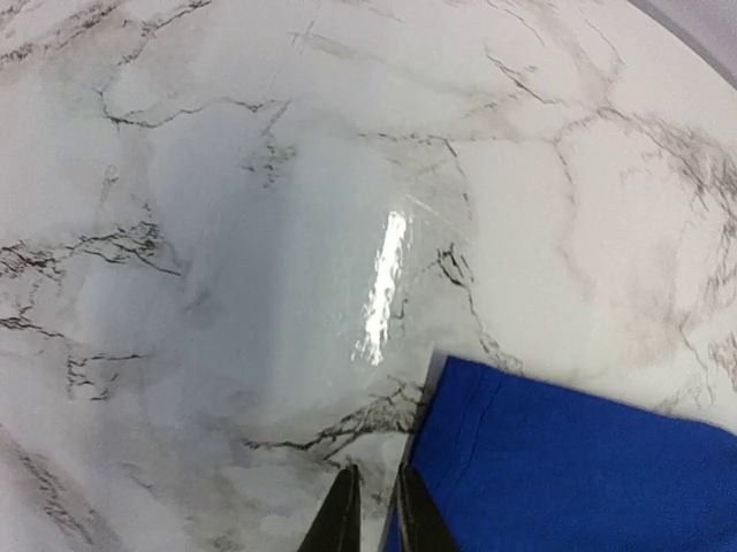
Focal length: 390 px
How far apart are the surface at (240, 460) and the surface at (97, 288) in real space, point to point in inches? 2.7 inches
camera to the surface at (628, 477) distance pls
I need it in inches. 5.1 inches
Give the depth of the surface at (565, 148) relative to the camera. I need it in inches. 4.7 inches
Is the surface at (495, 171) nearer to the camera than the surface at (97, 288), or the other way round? the surface at (97, 288)
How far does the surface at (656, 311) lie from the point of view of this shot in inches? 5.2 inches
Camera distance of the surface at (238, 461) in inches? 4.1 inches
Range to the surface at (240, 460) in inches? 4.1 inches
